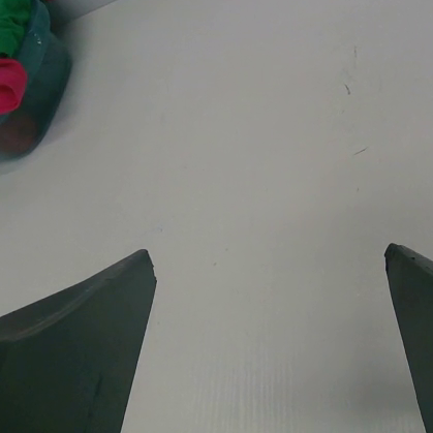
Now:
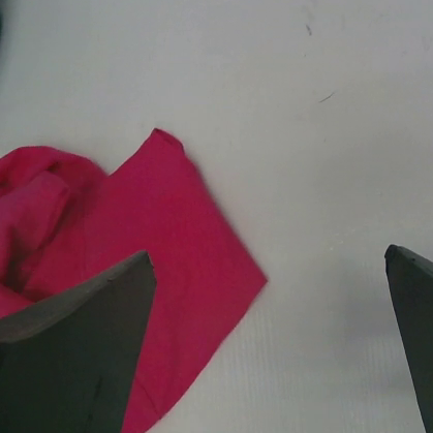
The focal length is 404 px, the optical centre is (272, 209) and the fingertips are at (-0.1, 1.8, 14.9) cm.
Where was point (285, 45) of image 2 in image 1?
[324, 102]
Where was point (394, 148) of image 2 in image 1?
[424, 201]
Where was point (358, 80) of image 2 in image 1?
[391, 136]
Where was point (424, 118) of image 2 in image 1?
out of view
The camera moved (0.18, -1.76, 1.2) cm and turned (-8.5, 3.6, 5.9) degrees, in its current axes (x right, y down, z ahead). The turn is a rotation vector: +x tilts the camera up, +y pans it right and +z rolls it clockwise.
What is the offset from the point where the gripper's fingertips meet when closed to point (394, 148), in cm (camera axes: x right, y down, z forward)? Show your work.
Match in image 1: (424, 201)
Lens distortion: small
Without the rotation = (424, 201) rotated by (8.5, -3.6, -5.9) degrees = (393, 127)
Disparity in y = 127 - 148 = -21 px
Pixels from centre = 127 - 209 = -82 px
Depth = (focal length * move down - pixels from centre * move ahead) / disparity = (404 * (-1.76) - (-82) * 1.2) / (-21) = (-711.04 - (-98.4)) / (-21) = -612.64 / (-21) = 29.2 cm
Right of the camera = (x - centre x) * depth / focal length = (394 - 272) * 29.2 / 404 = 8.8 cm
Down from the camera = (y - centre y) * depth / focal length = (148 - 209) * 29.2 / 404 = -4.4 cm
From the fingertips = (right, down, depth) - fingertips = (8.8, -4.4, 29.2) - (-0.1, 1.8, 14.9) = (8.9, -6.2, 14.3) cm
Between the fingers? no
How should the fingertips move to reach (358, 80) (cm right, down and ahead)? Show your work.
Match in image 1: (391, 136)
Lens distortion: small
Without the rotation = (391, 136) rotated by (8.5, -3.6, -5.9) degrees = (357, 63)
Disparity in y = 63 - 80 = -17 px
Pixels from centre = 63 - 209 = -146 px
Depth = (focal length * move down - pixels from centre * move ahead) / disparity = (404 * (-1.76) - (-146) * 1.2) / (-17) = (-711.04 - (-175.2)) / (-17) = -535.84 / (-17) = 31.5 cm
Right of the camera = (x - centre x) * depth / focal length = (358 - 272) * 31.5 / 404 = 6.7 cm
Down from the camera = (y - centre y) * depth / focal length = (80 - 209) * 31.5 / 404 = -10.1 cm
From the fingertips = (right, down, depth) - fingertips = (6.7, -10.1, 31.5) - (-0.1, 1.8, 14.9) = (6.8, -11.9, 16.6) cm
Between the fingers? no
